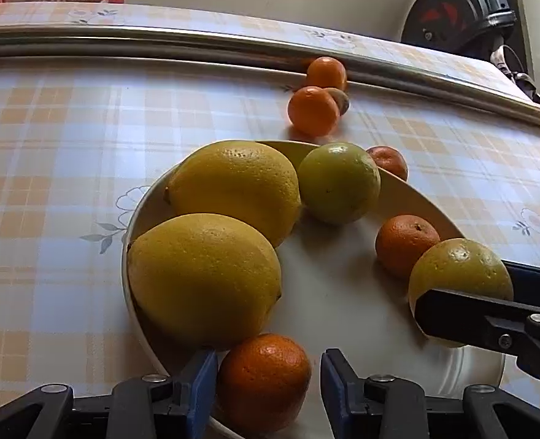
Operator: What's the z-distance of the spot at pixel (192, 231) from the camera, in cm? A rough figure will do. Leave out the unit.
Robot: 17
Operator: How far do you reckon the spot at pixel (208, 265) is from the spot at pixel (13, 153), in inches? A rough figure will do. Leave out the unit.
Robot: 7
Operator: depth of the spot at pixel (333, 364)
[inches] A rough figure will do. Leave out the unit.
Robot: 5
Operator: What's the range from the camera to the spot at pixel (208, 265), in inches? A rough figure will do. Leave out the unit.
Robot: 6
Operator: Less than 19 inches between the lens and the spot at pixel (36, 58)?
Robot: Yep
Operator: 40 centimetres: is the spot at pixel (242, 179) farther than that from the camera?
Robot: Nope
